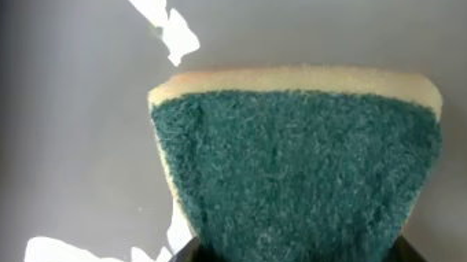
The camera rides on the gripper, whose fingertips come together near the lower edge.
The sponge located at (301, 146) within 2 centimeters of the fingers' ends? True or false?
false
